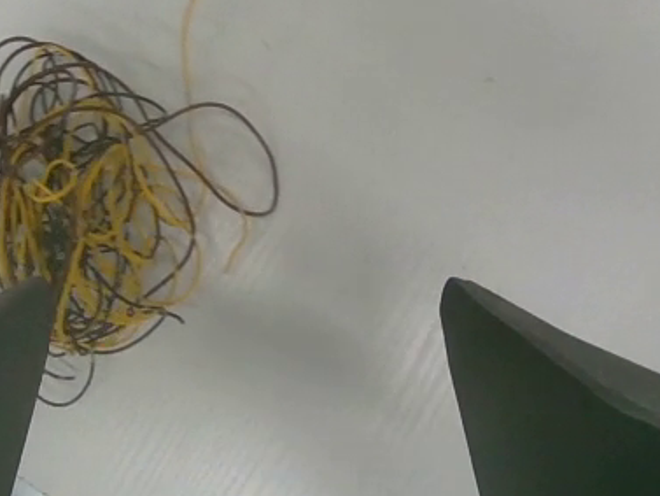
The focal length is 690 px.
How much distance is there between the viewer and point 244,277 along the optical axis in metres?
0.301

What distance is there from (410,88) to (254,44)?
73 mm

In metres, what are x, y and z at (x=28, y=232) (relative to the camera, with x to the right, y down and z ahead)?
(-0.129, -0.007, 0.280)

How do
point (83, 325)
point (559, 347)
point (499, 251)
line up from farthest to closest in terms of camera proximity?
1. point (499, 251)
2. point (83, 325)
3. point (559, 347)

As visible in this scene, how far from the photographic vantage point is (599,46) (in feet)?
1.025

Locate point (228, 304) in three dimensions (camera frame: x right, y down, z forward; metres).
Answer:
(-0.045, 0.025, 0.301)

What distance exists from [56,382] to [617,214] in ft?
0.844

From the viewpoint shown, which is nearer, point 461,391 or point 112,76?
point 461,391

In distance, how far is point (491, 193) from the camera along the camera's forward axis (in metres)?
0.308

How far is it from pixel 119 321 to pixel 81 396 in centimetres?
4.1

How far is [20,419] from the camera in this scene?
0.128 m

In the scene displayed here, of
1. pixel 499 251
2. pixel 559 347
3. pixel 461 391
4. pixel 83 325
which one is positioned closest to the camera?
pixel 559 347

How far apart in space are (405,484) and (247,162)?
15.6cm

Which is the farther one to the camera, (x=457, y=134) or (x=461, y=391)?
(x=457, y=134)

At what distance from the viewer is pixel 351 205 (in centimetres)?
30.5

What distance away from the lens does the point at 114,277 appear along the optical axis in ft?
0.958

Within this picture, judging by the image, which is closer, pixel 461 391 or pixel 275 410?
pixel 461 391

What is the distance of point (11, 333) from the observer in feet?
0.401

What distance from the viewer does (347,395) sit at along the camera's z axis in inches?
11.87

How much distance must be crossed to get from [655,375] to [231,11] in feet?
0.843

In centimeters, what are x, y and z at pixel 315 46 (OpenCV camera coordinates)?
(-0.7, -9.1, 30.7)

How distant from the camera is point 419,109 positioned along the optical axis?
0.308 meters

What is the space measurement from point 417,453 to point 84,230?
17.2cm
